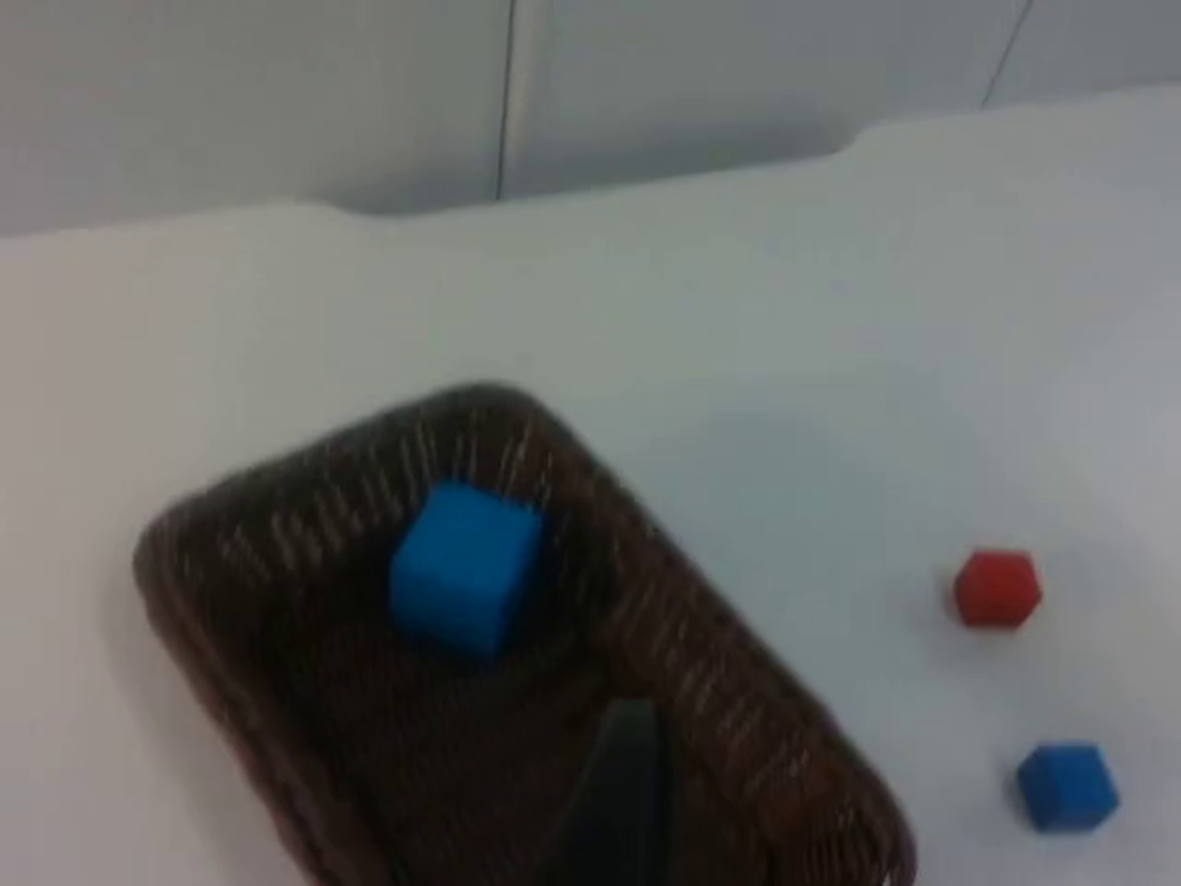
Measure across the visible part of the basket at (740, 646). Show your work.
Real size ≈ 19.1 cm
Edge pixels: (288, 849), (715, 591)
Size in the image = √((715 − 288)² + (849 − 591)²) = 499 px
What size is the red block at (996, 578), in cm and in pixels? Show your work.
Real size ≈ 3.8 cm
Edge pixels: (996, 550), (996, 628)
Size in the image = 628 − 550 = 78 px
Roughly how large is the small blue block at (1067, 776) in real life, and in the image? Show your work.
Real size ≈ 3.8 cm
Edge pixels: (1067, 742), (1067, 833)
Size in the image = 833 − 742 = 91 px
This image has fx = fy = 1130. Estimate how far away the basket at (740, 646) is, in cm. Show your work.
Distance = focal length × real size / size in the image = 1130 × 19.1 / 499 = 43.3 cm
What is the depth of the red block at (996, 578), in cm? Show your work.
Distance = focal length × real size / size in the image = 1130 × 3.8 / 78 = 55.1 cm
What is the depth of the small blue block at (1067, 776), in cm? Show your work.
Distance = focal length × real size / size in the image = 1130 × 3.8 / 91 = 47.2 cm
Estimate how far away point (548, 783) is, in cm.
47.2
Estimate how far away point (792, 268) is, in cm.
73.2
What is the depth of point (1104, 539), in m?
0.611
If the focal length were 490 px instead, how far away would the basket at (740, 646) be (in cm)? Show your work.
Distance = focal length × real size / size in the image = 490 × 19.1 / 499 = 18.8 cm
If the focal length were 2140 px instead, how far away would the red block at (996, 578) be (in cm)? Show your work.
Distance = focal length × real size / size in the image = 2140 × 3.8 / 78 = 104.3 cm
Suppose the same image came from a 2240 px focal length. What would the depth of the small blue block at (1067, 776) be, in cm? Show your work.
Distance = focal length × real size / size in the image = 2240 × 3.8 / 91 = 93.5 cm
